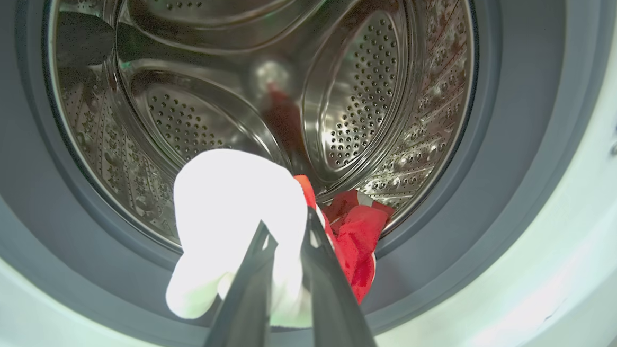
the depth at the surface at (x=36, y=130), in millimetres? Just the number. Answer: 127
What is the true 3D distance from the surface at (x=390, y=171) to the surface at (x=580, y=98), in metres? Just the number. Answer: 0.313
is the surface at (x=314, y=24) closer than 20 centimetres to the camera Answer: no
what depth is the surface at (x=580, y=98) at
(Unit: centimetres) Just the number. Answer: 12.4
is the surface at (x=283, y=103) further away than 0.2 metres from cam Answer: yes
